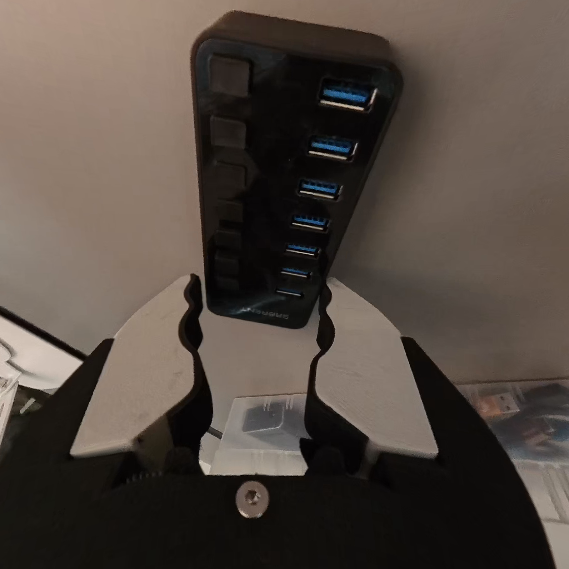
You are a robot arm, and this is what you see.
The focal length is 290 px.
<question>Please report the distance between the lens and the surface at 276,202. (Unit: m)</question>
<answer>0.091 m</answer>
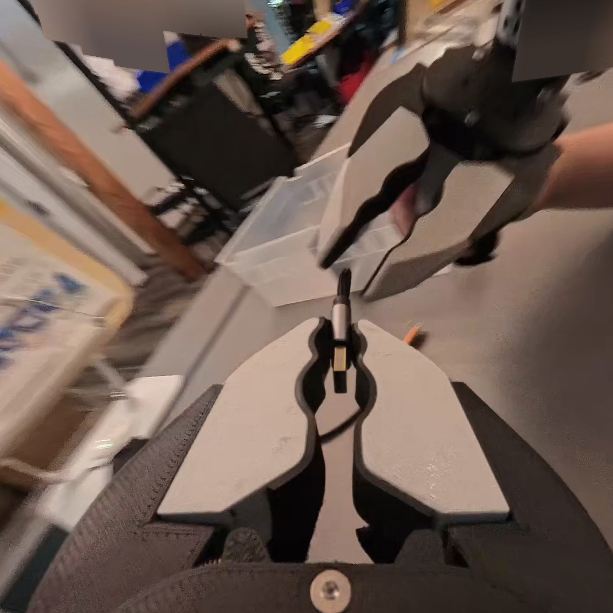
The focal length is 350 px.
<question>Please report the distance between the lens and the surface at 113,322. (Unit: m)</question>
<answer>0.477 m</answer>
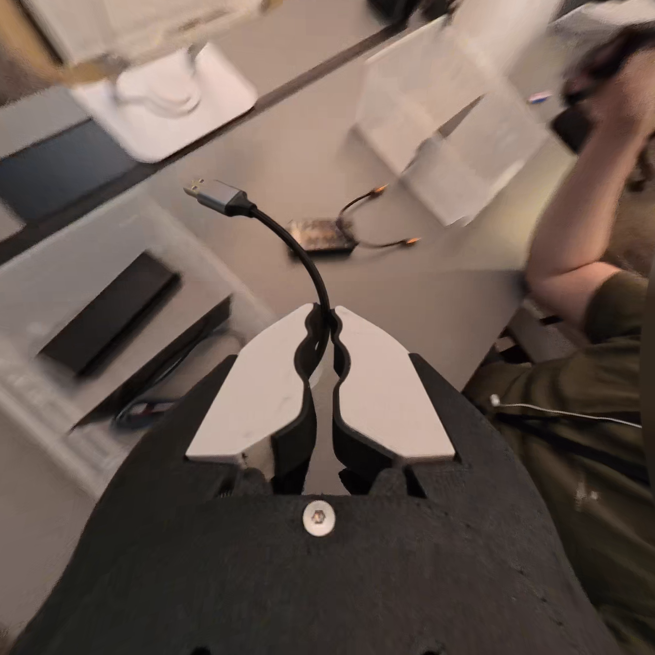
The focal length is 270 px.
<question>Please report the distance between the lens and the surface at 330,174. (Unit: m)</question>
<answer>0.482 m</answer>
